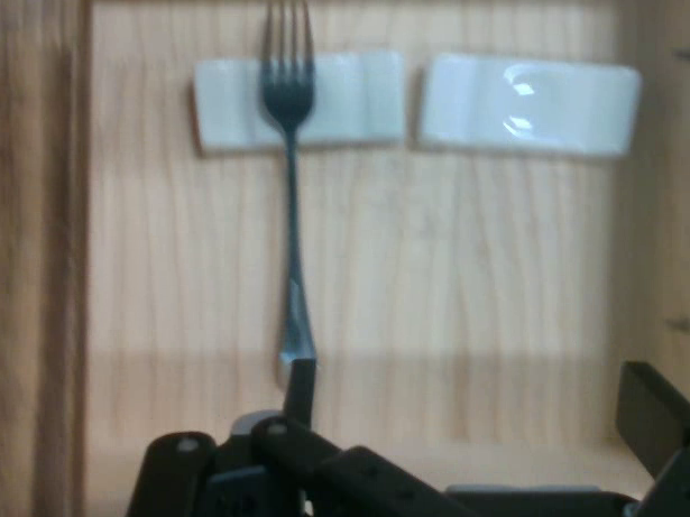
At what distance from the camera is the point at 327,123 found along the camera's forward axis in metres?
0.35

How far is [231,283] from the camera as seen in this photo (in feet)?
1.20

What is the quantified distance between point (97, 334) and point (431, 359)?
17.9 centimetres

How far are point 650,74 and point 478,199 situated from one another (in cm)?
11.0

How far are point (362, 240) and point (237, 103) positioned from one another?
0.317ft

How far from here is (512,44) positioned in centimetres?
36.4

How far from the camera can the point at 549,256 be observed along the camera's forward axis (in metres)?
0.36

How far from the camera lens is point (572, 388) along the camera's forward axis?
0.36 metres

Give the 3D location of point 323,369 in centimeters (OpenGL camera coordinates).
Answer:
(-1.1, -6.0, -36.6)

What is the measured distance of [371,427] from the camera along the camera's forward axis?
0.37m

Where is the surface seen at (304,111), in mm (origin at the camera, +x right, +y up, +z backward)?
(-21, 75, -345)

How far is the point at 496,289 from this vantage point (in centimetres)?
36.5

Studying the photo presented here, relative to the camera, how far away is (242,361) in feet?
1.20

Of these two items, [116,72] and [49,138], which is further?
[116,72]

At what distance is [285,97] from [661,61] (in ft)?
0.64

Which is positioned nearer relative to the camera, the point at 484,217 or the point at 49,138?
the point at 49,138

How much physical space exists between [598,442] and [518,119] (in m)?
0.18

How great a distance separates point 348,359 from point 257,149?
0.12 m

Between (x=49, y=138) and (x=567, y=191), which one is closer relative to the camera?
(x=49, y=138)

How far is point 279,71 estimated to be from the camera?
1.121ft

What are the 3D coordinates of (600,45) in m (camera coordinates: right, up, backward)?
(0.136, 0.114, -0.364)
